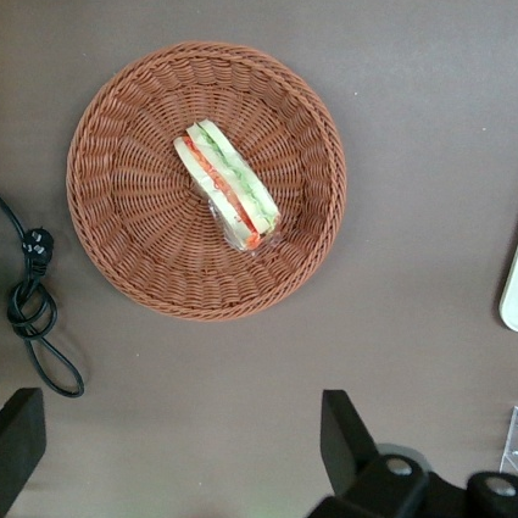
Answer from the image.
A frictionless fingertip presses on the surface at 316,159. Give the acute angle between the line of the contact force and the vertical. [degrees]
61 deg
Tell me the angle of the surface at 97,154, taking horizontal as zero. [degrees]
58 deg
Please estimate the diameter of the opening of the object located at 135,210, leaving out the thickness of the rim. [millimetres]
274 mm
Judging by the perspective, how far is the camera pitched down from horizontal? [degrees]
73 deg
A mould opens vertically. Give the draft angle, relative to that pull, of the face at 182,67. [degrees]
32 deg
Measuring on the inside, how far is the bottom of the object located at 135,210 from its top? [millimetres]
45 mm
